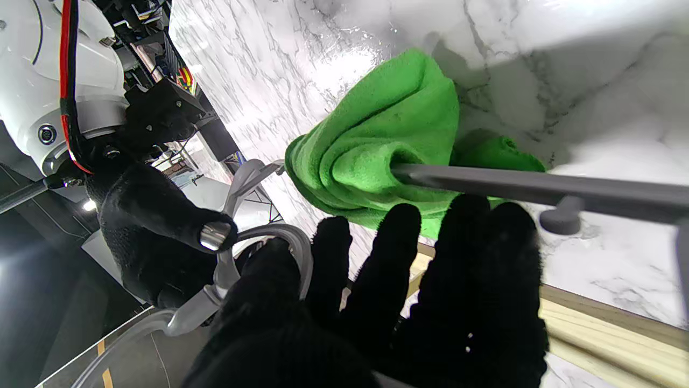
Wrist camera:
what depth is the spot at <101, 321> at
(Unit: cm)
about 381.2 centimeters
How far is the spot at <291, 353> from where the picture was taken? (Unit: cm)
about 6.4 centimeters
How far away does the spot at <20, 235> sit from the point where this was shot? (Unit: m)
about 3.736 meters
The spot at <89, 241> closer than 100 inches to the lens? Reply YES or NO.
NO
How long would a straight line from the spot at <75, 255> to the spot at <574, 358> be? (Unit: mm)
about 5617 millimeters
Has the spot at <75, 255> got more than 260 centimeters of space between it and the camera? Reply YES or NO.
YES
